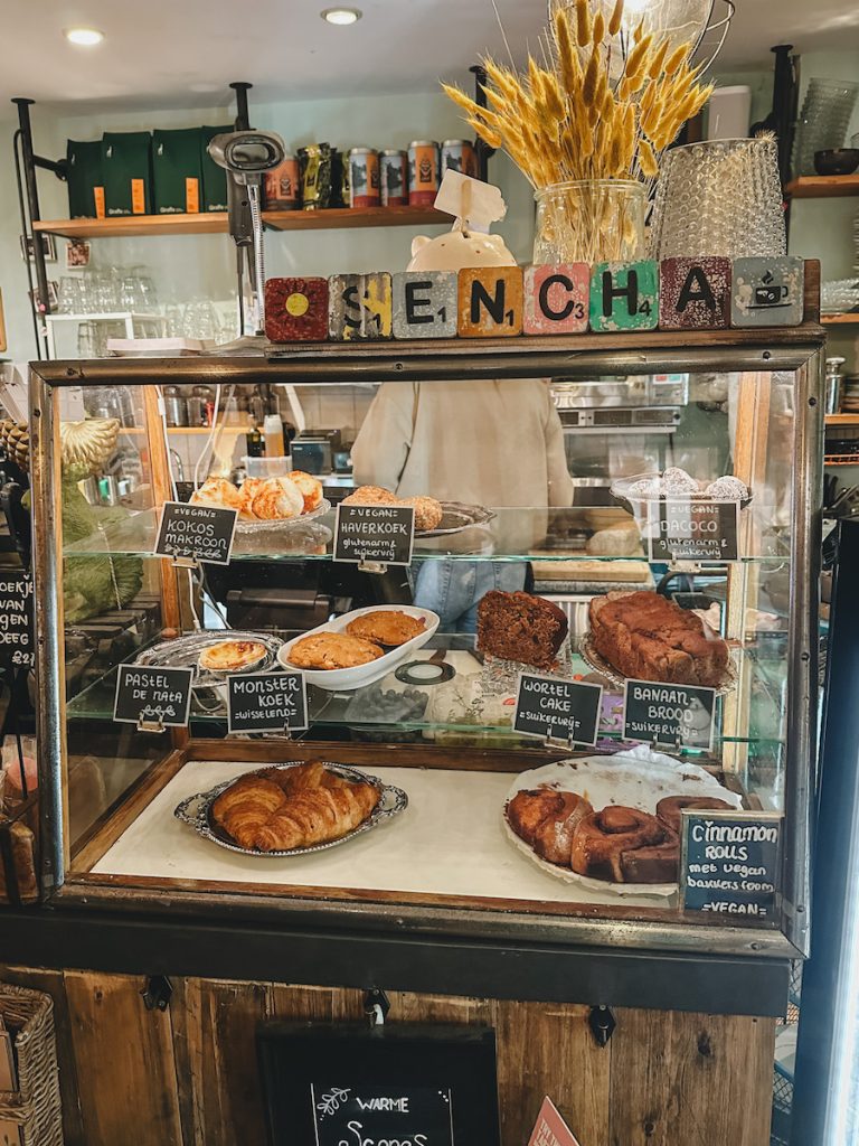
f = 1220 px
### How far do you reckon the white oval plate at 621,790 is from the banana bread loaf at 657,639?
roughly 0.22 m

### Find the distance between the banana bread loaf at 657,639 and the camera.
roughly 1.52 m

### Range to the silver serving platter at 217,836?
roughly 1.53 m

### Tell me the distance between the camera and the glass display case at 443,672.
roughly 1.67 m

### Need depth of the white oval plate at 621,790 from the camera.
roughly 1.60 m

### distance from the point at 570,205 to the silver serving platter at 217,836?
roughly 0.88 m

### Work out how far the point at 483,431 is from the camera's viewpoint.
roughly 1.87 m

